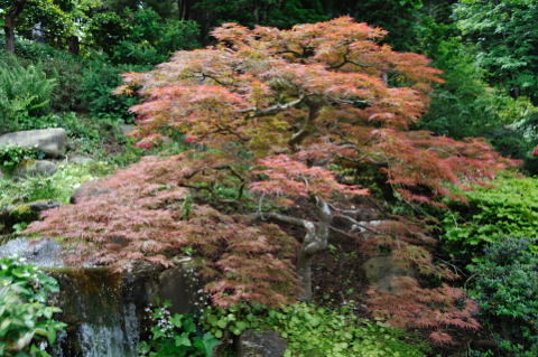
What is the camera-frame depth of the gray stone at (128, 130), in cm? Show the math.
Opposite edges: (120, 129), (135, 129)
Physical size across the line of sight ≈ 30.0 cm
Size in pixels = 135 - 120 = 15 px
Focal length ≈ 370 px
Distance from the camera = focal length · physical size / size in pixels = 370 · 30.0 / 15 = 740.0 cm
